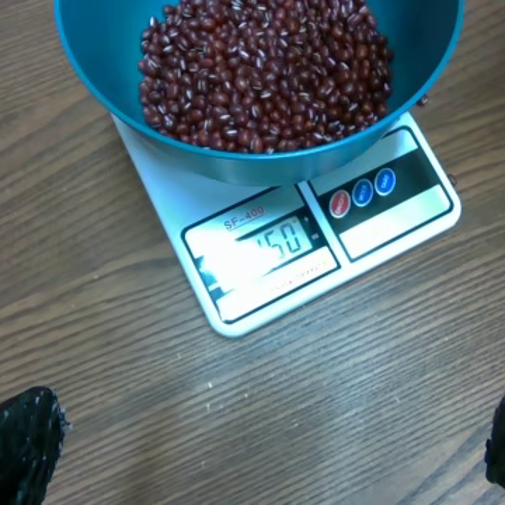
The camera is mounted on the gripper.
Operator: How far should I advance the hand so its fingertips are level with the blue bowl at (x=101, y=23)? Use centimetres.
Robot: 16.8
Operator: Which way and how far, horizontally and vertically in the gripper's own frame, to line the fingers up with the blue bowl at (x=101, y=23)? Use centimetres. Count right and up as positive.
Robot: -8.6, 7.6
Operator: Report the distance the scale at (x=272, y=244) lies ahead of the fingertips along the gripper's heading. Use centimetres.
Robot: 14.7
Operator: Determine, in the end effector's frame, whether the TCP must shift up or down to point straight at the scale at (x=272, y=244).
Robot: down
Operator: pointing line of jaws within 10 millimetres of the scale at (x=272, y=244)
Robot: No
